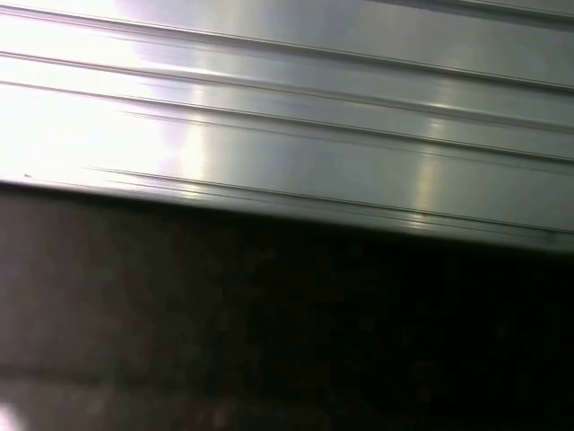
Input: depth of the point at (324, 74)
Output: The depth is 17.9 centimetres.
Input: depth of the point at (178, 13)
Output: The depth is 17.9 centimetres.
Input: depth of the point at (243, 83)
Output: The depth is 17.9 centimetres.
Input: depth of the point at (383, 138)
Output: The depth is 17.9 centimetres.
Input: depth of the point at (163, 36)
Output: The depth is 17.8 centimetres.
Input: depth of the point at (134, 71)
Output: The depth is 17.8 centimetres.
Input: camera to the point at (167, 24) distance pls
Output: Depth: 17.9 centimetres.
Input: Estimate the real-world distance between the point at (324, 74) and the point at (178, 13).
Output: approx 8.0 centimetres
